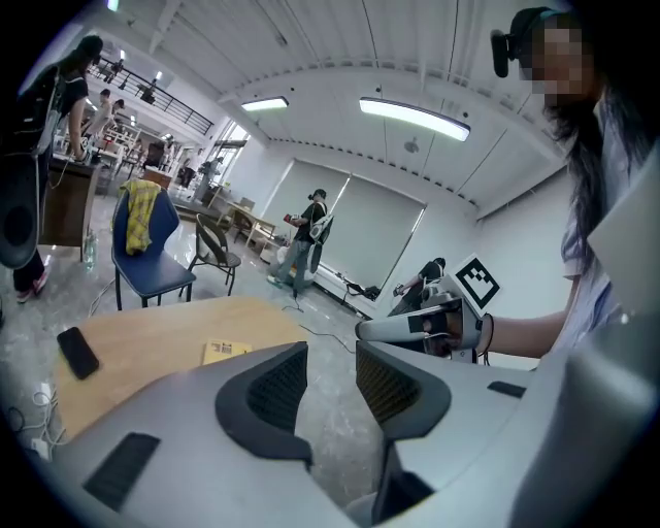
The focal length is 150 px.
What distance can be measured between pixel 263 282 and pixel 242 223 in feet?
5.727

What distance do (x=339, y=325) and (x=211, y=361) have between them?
75.32 inches

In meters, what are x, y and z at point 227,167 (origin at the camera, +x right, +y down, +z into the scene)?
(-3.499, -3.361, 4.176)

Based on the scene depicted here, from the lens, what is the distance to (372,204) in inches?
115.72

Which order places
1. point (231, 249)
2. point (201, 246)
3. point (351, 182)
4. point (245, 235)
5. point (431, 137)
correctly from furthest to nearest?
point (245, 235), point (351, 182), point (231, 249), point (431, 137), point (201, 246)

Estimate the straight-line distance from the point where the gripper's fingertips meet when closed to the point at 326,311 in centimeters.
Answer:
230.7

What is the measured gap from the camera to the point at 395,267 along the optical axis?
8.788 ft

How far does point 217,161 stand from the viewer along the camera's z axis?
10.942 feet

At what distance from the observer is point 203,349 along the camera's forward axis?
0.400 metres

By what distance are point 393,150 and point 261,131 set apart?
345.4 centimetres

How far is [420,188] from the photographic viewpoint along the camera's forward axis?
2509mm

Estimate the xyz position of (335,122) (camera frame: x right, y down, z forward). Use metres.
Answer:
(0.084, -2.439, 2.065)

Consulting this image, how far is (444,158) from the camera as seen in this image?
1661mm

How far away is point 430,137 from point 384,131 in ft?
2.299

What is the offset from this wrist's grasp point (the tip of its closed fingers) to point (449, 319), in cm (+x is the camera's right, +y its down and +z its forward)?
(13.5, 1.0, 4.6)

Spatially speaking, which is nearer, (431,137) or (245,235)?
(431,137)

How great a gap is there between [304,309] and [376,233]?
1.950m

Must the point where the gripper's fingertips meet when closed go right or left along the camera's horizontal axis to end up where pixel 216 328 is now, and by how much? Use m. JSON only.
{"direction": "left", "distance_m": 0.461}

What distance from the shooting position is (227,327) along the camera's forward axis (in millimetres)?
552

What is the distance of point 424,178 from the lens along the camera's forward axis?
96.72 inches

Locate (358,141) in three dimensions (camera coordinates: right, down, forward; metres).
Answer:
(0.504, -2.279, 2.369)

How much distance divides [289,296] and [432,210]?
286.5cm

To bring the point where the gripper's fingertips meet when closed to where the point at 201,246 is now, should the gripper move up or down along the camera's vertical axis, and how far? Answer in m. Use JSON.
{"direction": "up", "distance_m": 0.212}

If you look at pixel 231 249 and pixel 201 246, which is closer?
pixel 201 246

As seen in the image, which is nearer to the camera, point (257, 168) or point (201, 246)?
point (201, 246)

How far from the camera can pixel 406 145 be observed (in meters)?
1.511

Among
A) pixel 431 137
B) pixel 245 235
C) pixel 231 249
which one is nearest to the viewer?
pixel 431 137
